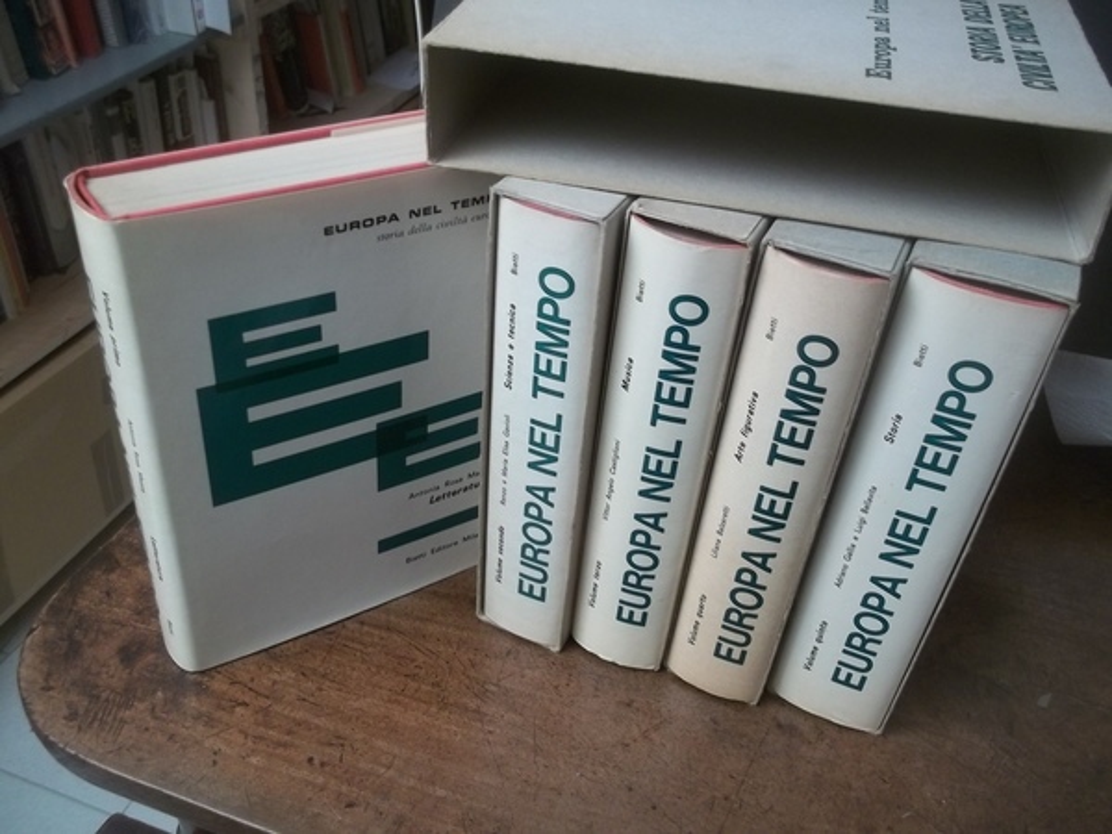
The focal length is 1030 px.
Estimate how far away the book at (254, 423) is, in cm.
43.9
